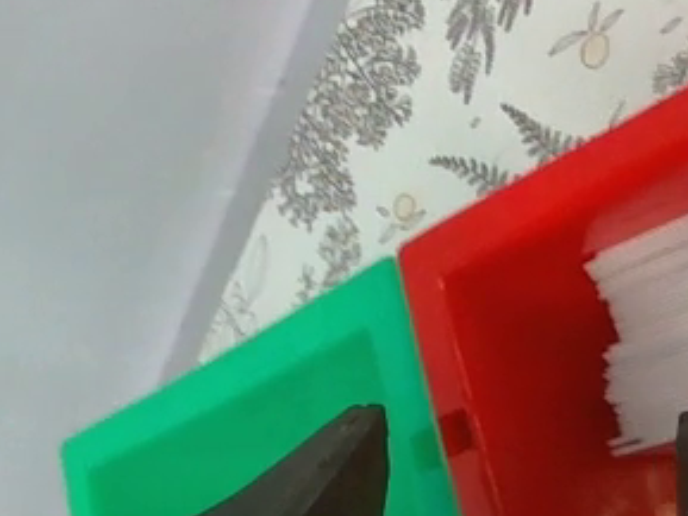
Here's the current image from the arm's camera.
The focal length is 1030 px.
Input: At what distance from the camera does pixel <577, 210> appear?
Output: 159 mm
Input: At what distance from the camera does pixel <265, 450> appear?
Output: 213 mm
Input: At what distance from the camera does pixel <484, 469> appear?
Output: 161 mm
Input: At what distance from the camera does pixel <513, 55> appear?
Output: 265 mm
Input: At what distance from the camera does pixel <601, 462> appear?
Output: 173 mm
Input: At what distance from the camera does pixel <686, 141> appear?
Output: 143 mm
